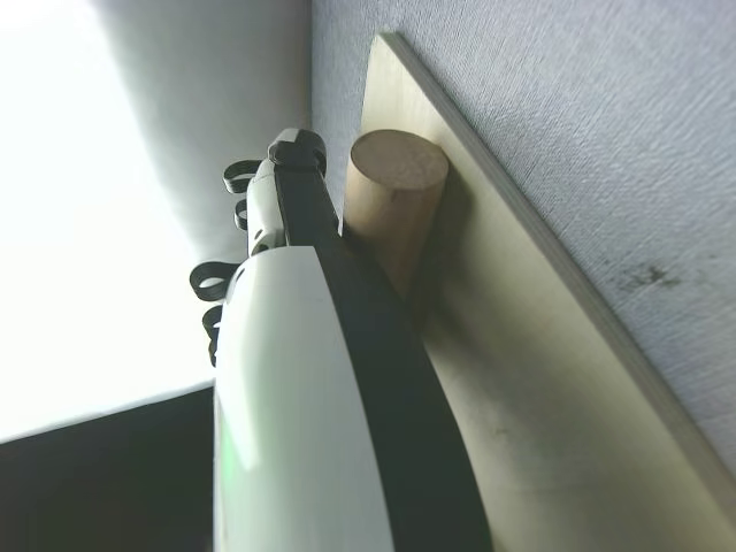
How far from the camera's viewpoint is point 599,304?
7.4 centimetres

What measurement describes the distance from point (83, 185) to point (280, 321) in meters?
0.246

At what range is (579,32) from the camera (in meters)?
0.064

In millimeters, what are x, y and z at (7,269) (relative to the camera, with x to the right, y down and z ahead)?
(-276, -27, 253)

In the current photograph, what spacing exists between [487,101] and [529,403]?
7.9 centimetres

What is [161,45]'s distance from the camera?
177mm

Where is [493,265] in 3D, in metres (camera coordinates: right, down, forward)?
(0.029, -0.011, 0.095)

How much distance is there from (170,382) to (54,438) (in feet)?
0.543

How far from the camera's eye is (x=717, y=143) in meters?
0.051

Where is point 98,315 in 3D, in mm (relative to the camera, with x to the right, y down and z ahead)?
(-254, 8, 316)

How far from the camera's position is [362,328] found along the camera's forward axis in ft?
0.218

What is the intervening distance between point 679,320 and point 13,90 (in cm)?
29.0

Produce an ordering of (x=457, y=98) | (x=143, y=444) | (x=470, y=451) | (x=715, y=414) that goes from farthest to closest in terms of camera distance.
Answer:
(x=143, y=444), (x=470, y=451), (x=457, y=98), (x=715, y=414)

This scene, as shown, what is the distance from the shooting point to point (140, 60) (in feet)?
0.588

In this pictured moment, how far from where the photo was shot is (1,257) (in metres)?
0.244

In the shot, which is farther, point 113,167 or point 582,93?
point 113,167

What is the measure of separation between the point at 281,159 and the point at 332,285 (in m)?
0.064

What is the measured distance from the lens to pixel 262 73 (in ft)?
0.656

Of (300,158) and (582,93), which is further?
(300,158)

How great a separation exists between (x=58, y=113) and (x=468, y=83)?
0.226m

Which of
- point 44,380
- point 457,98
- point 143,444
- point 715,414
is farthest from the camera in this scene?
point 143,444

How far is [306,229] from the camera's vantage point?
93mm

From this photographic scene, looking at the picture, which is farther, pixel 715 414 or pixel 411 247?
pixel 411 247
